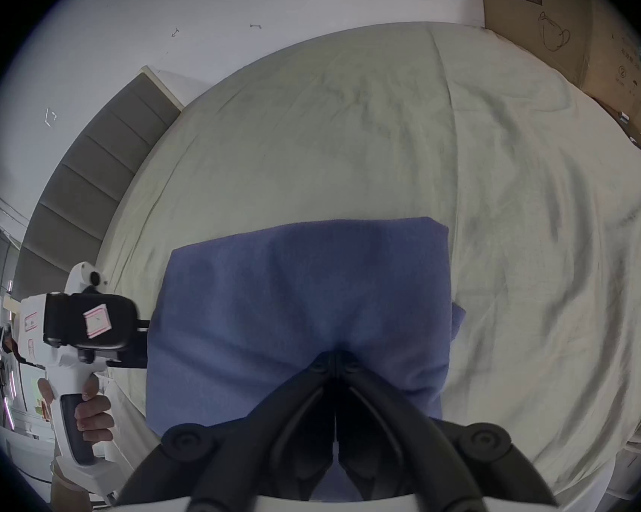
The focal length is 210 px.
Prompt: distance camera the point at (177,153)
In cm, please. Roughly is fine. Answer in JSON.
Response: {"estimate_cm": 41}

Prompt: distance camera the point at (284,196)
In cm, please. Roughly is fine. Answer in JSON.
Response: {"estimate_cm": 19}

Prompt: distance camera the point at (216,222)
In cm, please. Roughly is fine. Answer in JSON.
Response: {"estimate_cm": 22}

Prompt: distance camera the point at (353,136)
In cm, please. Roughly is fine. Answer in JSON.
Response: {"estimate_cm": 20}

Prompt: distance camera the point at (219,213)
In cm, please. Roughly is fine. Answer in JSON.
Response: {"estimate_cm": 22}

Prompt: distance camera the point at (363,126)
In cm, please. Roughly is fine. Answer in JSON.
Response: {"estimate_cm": 20}

